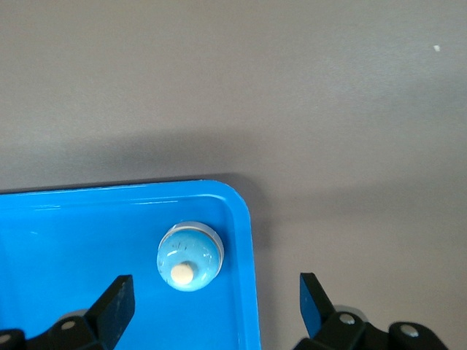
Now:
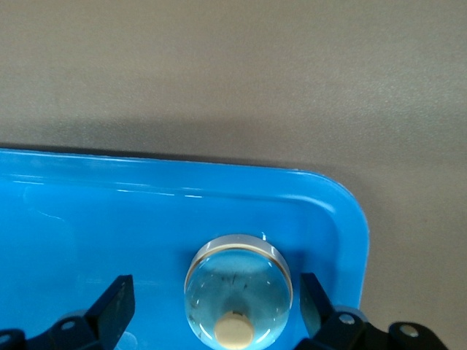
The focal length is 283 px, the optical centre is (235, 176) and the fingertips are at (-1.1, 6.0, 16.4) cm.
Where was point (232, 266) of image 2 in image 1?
[178, 238]
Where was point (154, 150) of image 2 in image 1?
[128, 178]
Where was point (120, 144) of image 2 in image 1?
[108, 177]
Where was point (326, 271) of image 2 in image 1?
[233, 234]
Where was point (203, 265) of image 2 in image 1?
[164, 241]
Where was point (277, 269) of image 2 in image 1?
[206, 236]
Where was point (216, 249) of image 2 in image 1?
[171, 231]
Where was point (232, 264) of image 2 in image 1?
[178, 237]
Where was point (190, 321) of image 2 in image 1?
[160, 274]
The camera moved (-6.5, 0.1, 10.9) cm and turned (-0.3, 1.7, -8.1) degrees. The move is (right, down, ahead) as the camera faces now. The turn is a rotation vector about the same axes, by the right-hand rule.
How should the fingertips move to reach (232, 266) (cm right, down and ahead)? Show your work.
Match in image 1: (178, 238)
Lens distortion: small
With the camera's turn undone = (178, 238) rotated by (0.3, -1.7, 8.1) degrees = (161, 228)
Disparity in x = 161 - 232 = -71 px
Pixels from centre = 161 - 235 = -74 px
Depth = (focal length * move right - pixels from centre * move ahead) / disparity = (283 * (-6.5) - (-74) * 10.9) / (-71) = (-1839.5 - (-806.6)) / (-71) = -1032.9 / (-71) = 14.5 cm
Right of the camera = (x - centre x) * depth / focal length = (232 - 235) * 14.5 / 283 = -0.2 cm
Down from the camera = (y - centre y) * depth / focal length = (266 - 176) * 14.5 / 283 = 4.6 cm
Offset = (right, down, depth) - fingertips = (-0.2, 4.6, 14.5) - (-1.1, 6.0, 16.4) = (0.9, -1.4, -1.9) cm
Between the fingers? maybe
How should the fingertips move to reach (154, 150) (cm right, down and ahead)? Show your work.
Match in image 1: (128, 178)
Lens distortion: small
With the camera's turn undone = (128, 178) rotated by (0.3, -1.7, 8.1) degrees = (119, 161)
Disparity in x = 119 - 154 = -35 px
Pixels from centre = 119 - 235 = -116 px
Depth = (focal length * move right - pixels from centre * move ahead) / disparity = (283 * (-6.5) - (-116) * 10.9) / (-35) = (-1839.5 - (-1264.4)) / (-35) = -575.1 / (-35) = 16.4 cm
Right of the camera = (x - centre x) * depth / focal length = (154 - 235) * 16.4 / 283 = -4.7 cm
Down from the camera = (y - centre y) * depth / focal length = (150 - 176) * 16.4 / 283 = -1.5 cm
Offset = (right, down, depth) - fingertips = (-4.7, -1.5, 16.4) - (-1.1, 6.0, 16.4) = (-3.6, -7.5, 0.0) cm
Between the fingers? no
